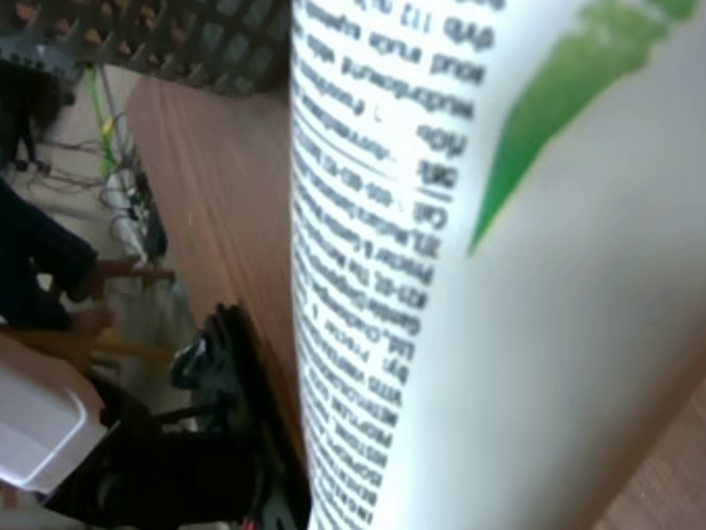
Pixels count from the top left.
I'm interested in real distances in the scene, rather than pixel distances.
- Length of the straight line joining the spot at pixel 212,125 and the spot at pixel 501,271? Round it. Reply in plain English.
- My estimate is 65 centimetres.
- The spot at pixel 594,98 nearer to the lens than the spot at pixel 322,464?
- yep
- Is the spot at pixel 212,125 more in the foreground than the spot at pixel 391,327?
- nope
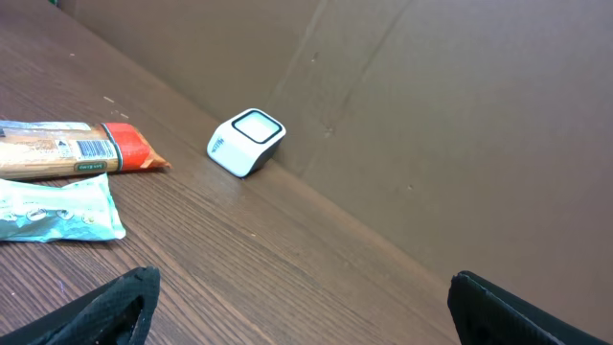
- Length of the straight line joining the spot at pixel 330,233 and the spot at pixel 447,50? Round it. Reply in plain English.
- My estimate is 38 centimetres.
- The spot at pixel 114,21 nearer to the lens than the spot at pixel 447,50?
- nope
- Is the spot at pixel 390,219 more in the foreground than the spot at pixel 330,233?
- nope
